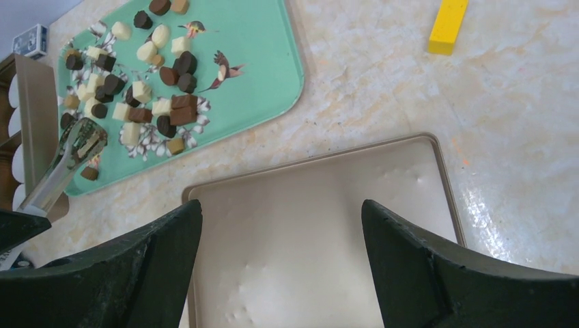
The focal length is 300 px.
1. Next, the distance between the point at 440,119 and the point at 212,246. I need it in centimeters. Return JSON.
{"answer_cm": 31.0}
2. Give an estimate of the distance between the point at 411,152 and the point at 231,254. I need it in centimeters. Return JSON.
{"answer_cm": 24.5}
3. Determine whether the point at 518,113 or the point at 231,254 is closer to the camera. Return JSON.
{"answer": "point at 518,113"}
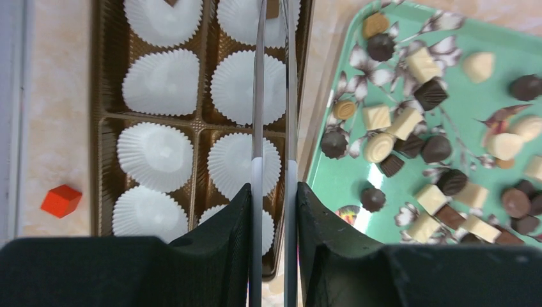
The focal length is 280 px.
4. Next, the distance between the point at 115,144 and the point at 437,168. I need it in centimeters. Return JSON.
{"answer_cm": 36.9}
5. Give an estimate of the distance between the point at 346,165 and the point at 255,34. I need it in centimeters. Return JSON.
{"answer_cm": 17.8}
6. Determine whether the point at 151,201 or the point at 255,34 is closer to the camera. Return JSON.
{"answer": "point at 255,34"}
